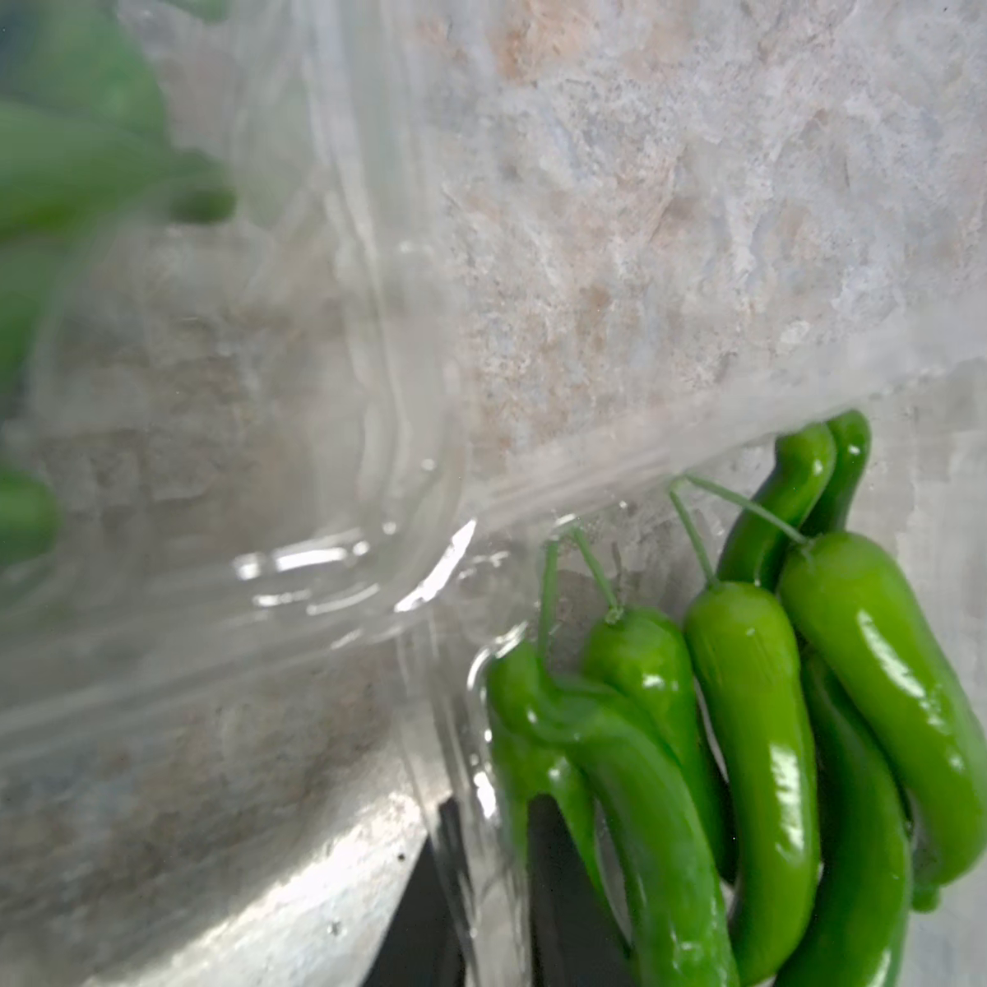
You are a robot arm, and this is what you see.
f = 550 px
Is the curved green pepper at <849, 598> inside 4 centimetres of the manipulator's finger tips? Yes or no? no
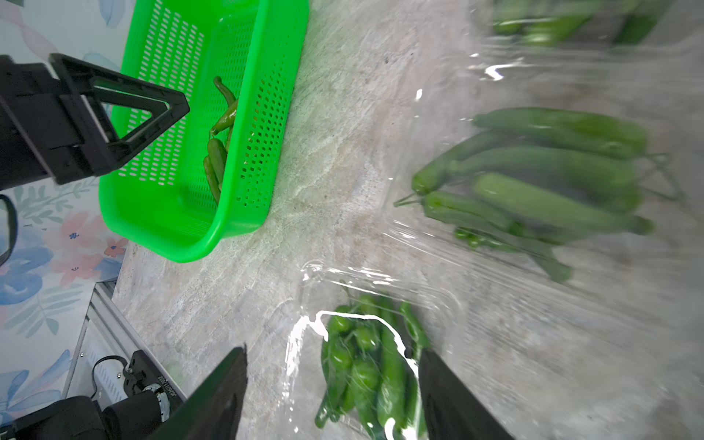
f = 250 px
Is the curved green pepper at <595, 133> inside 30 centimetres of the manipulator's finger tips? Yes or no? yes
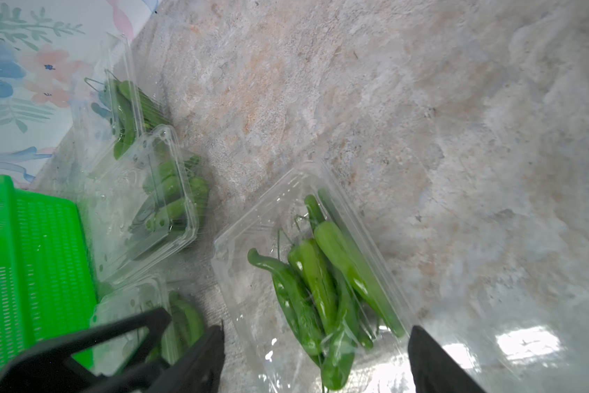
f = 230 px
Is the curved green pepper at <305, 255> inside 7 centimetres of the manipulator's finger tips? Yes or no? no
